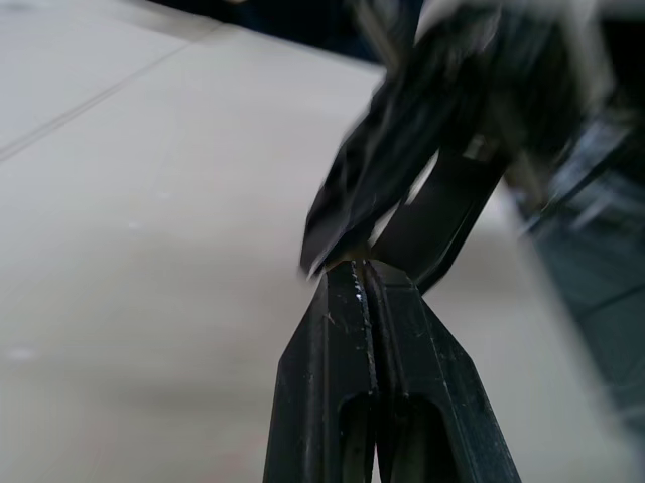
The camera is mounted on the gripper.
Estimate how far from the lens the spot at [463, 91] is. Tell me briefly. Answer: The estimated depth of the spot at [463, 91] from the camera is 11.0 cm.
In this photo, does the spot at [464, 122] lie less than 21 cm from the point the shot was taken from? Answer: yes
Could you estimate how far the spot at [330, 352] is from the camera? Tell me briefly. Answer: The range from the camera to the spot at [330, 352] is 6.1 cm.
